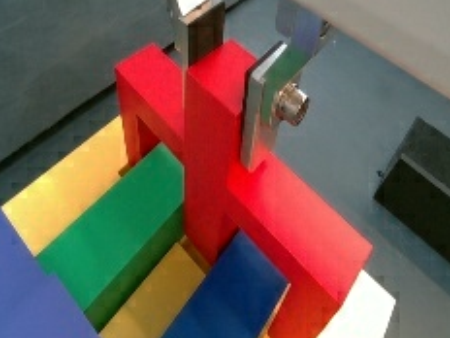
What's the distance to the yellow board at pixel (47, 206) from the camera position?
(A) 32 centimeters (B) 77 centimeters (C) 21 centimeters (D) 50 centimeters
C
